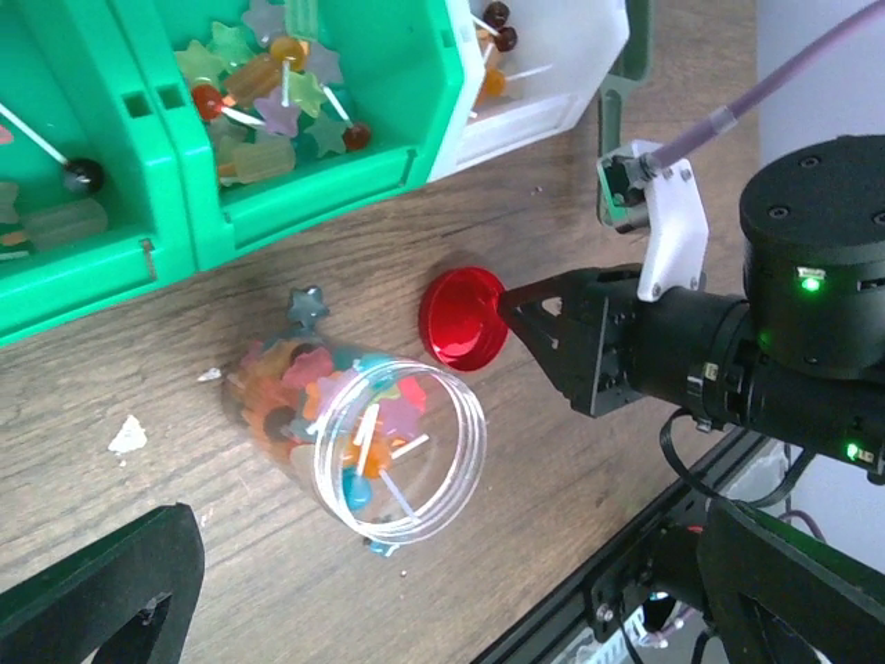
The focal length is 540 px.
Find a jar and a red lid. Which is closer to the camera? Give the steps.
Jar: at (376, 432), depth ≈ 21.3 cm
Red lid: at (462, 328), depth ≈ 34.3 cm
Comparison: 21.3 < 34.3
Closer to the camera: jar
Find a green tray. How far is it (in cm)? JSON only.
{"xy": [401, 61], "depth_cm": 23.6}
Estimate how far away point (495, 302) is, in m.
0.345
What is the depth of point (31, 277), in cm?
17.4
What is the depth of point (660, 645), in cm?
53.9
